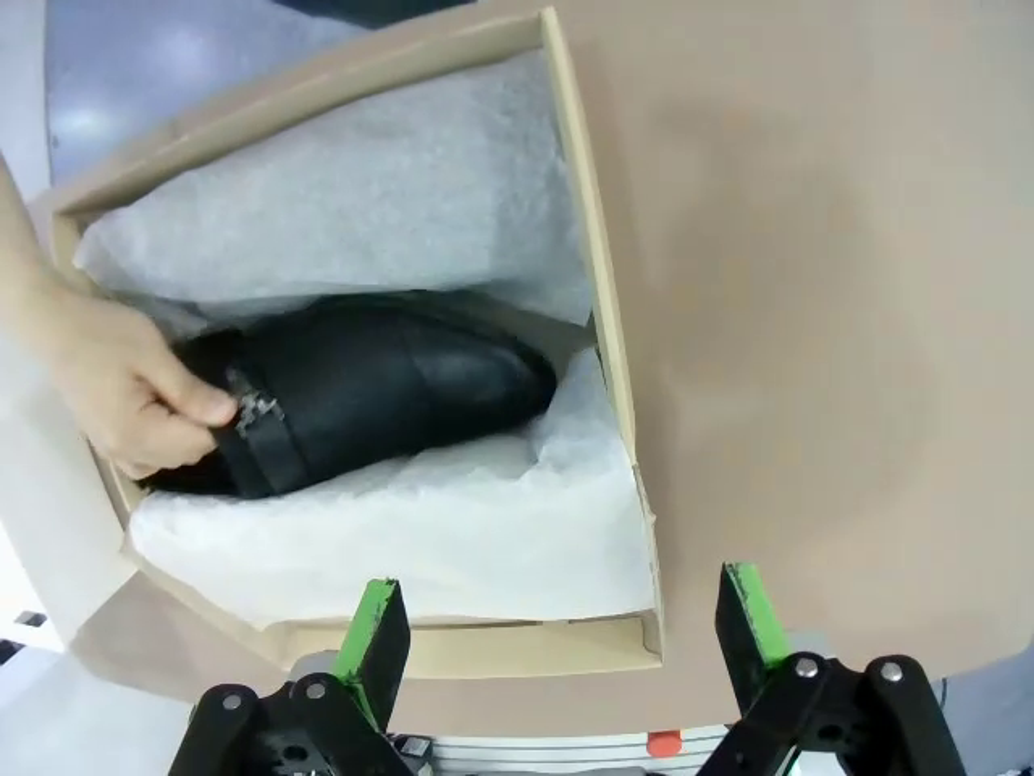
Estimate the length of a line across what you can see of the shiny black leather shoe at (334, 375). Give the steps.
Actual size ≈ 9.5 cm
Endpoints: (314, 304), (360, 465)
Size in the image = √((360 − 314)² + (465 − 304)²) = 167 px
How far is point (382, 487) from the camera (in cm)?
29.7
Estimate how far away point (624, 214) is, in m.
0.344
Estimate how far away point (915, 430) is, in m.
0.354
